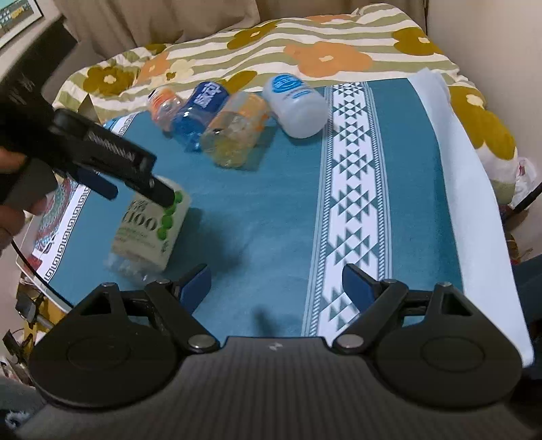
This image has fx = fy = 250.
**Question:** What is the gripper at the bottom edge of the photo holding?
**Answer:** nothing, its jaws are empty

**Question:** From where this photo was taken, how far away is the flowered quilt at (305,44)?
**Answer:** 29.4 inches

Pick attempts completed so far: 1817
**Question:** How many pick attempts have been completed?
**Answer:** 1817 pick attempts

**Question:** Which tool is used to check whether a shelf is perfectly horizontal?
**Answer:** a spirit level

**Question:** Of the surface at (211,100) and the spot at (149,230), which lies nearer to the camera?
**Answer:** The spot at (149,230)

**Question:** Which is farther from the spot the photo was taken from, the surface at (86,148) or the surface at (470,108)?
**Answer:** The surface at (470,108)

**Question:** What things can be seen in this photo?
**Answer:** bottle-like containers, blue tabletop, patterned strip, floral striped cloth, black grippers, a hand

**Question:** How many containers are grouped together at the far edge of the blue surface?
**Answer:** There are four containers in the group.

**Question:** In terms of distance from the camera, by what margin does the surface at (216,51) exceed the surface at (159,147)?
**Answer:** 24.2 inches

